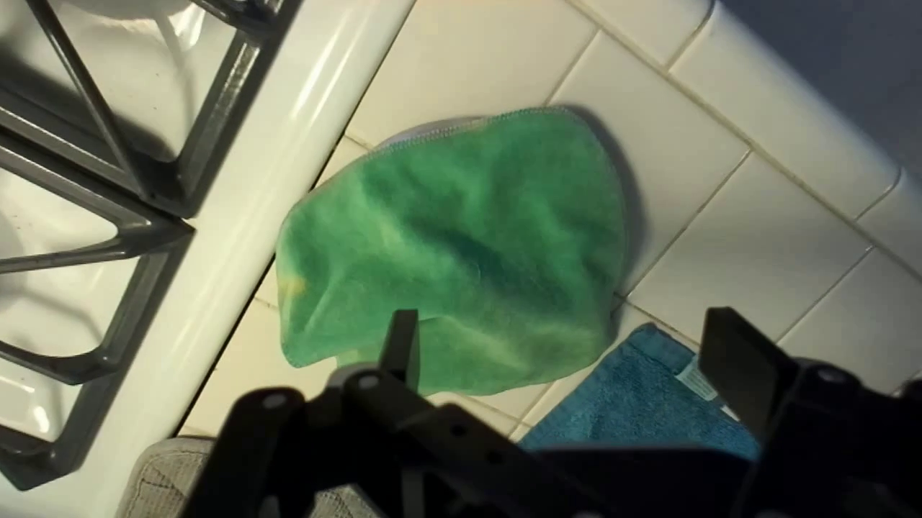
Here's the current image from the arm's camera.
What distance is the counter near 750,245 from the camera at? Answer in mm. 315 mm
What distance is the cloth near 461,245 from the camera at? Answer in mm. 254 mm
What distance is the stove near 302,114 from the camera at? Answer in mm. 275 mm
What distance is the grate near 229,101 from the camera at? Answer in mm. 268 mm
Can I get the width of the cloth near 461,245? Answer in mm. 208 mm
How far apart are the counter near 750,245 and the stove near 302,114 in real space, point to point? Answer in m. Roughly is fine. 0.27 m
